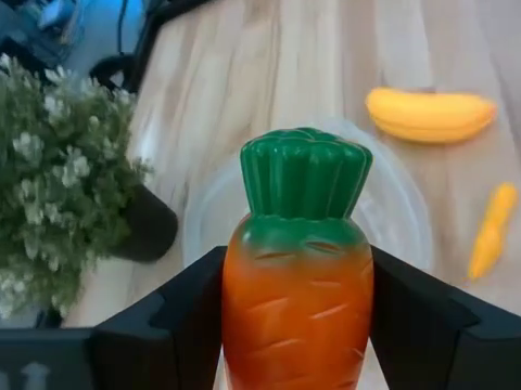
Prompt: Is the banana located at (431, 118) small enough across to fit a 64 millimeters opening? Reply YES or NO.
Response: YES

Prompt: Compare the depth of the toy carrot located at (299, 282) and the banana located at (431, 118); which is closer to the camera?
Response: the toy carrot

